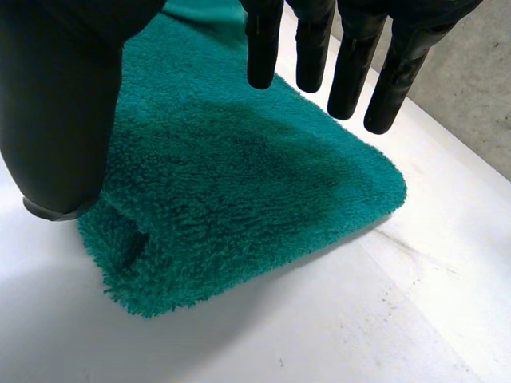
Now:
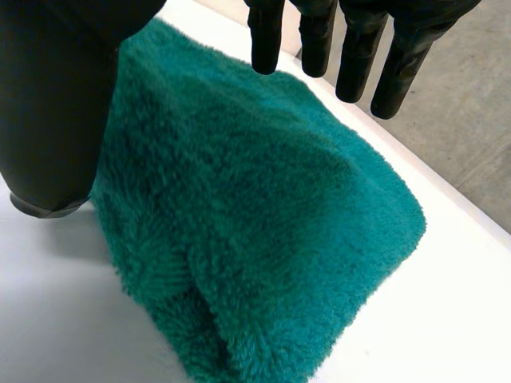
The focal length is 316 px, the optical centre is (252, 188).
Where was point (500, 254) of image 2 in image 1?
[410, 132]
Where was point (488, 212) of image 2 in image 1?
[421, 105]
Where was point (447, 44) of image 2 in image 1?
out of view
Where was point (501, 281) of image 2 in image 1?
[395, 146]
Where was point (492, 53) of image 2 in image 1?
out of view
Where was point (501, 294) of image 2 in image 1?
[389, 153]
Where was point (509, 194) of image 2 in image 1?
[438, 84]
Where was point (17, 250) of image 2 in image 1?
out of view
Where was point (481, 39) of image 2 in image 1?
out of view
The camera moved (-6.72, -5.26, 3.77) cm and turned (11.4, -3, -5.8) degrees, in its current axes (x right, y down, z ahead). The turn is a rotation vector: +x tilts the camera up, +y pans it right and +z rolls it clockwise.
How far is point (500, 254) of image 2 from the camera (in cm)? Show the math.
Same point in image 1: (410, 132)
Lens distortion: small
Corrected for the turn = (410, 132) rotated by (-11.4, 3, 5.8) degrees = (431, 212)
Disparity in x = 431 - 500 = -69 px
Pixels from centre = 431 - 252 = 179 px
Depth = (focal length × move right - pixels from centre × move ahead) / disparity = (316 × (-6.72) - 179 × 3.77) / (-69) = (-2123.52 - 674.83) / (-69) = -2798.35 / (-69) = 40.6 cm
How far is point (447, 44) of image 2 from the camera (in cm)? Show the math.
Same point in image 1: out of view, so can't triangulate
Depth ≈ 66.0 cm
